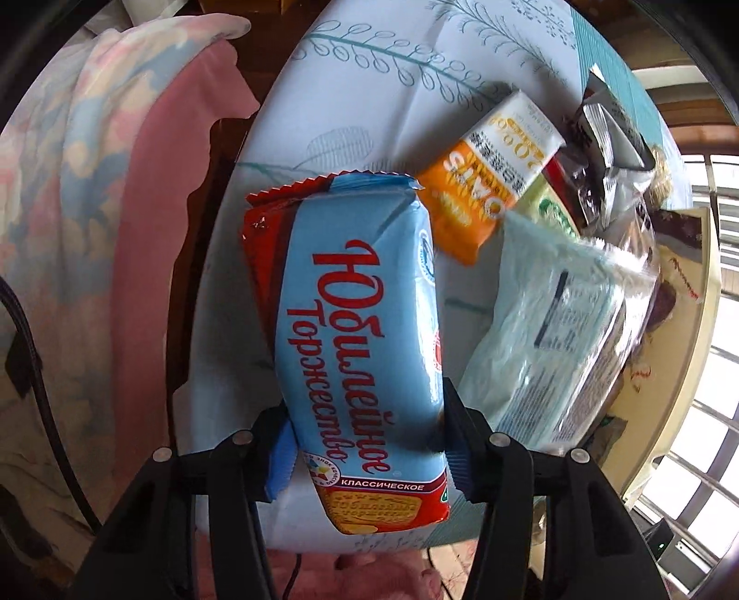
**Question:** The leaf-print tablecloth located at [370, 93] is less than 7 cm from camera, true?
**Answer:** no

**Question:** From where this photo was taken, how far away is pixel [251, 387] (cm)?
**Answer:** I'd estimate 13.5 cm.

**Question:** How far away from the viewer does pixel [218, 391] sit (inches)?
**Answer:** Somewhere near 5.2 in.

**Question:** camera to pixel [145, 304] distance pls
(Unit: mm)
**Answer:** 111 mm.

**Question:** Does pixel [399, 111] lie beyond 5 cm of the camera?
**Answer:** yes

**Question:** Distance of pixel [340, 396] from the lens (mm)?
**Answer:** Estimated at 80 mm.

